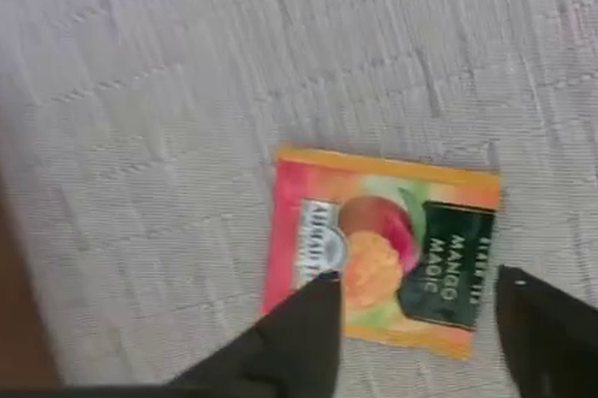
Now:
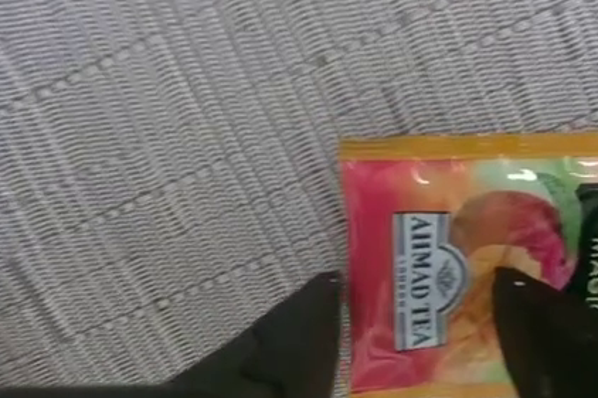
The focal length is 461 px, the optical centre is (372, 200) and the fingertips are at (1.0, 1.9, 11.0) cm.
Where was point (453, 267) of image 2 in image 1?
[337, 242]
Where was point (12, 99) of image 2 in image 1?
[81, 89]
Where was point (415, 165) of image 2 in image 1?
[324, 169]
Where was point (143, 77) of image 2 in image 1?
[166, 88]
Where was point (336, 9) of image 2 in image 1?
[290, 65]
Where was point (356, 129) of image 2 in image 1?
[292, 140]
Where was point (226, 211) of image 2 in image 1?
[203, 180]
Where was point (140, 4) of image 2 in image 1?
[171, 44]
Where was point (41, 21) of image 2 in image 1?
[108, 43]
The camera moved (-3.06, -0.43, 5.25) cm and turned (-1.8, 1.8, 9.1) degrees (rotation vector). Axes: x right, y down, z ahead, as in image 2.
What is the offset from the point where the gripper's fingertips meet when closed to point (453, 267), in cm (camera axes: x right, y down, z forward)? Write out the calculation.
Match in image 1: (337, 242)
Lens distortion: small
Corrected for the turn = (337, 242) rotated by (1.8, -1.8, -9.1) degrees = (329, 234)
Parallax in x = 329 − 453 = -124 px
Pixels from centre = 329 − 372 = -43 px
Depth = (focal length × move right − pixels from centre × move ahead) ÷ parallax = (461 × (-3.06) − (-43) × 5.25) ÷ (-124) = (-1410.66 − (-225.75)) ÷ (-124) = -1184.91 ÷ (-124) = 9.6 cm
Right of the camera = (x − centre x) × depth ÷ focal length = (453 − 372) × 9.6 ÷ 461 = 1.7 cm
Down from the camera = (y − centre y) × depth ÷ focal length = (267 − 200) × 9.6 ÷ 461 = 1.4 cm
Offset = (right, down, depth) − fingertips = (1.7, 1.4, 9.6) − (1.0, 1.9, 11.0) = (0.7, -0.5, -1.4) cm
Between the fingers? yes
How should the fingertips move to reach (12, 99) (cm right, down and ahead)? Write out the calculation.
Match in image 1: (81, 89)
Lens distortion: small
Corrected for the turn = (81, 89) rotated by (1.8, -1.8, -9.1) degrees = (43, 121)
Parallax in x = 43 − 12 = 31 px
Pixels from centre = 43 − 372 = -329 px
Depth = (focal length × move right − pixels from centre × move ahead) ÷ parallax = (461 × (-3.06) − (-329) × 5.25) ÷ 31 = (-1410.66 − (-1727.25)) ÷ 31 = 316.59 ÷ 31 = 10.2 cm
Right of the camera ≈ -8.1 cm
Down from the camera ≈ -2.3 cm
Offset = (right, down, depth) − fingertips = (-8.1, -2.3, 10.2) − (1.0, 1.9, 11.0) = (-9.1, -4.2, -0.8) cm
Between the fingers? no
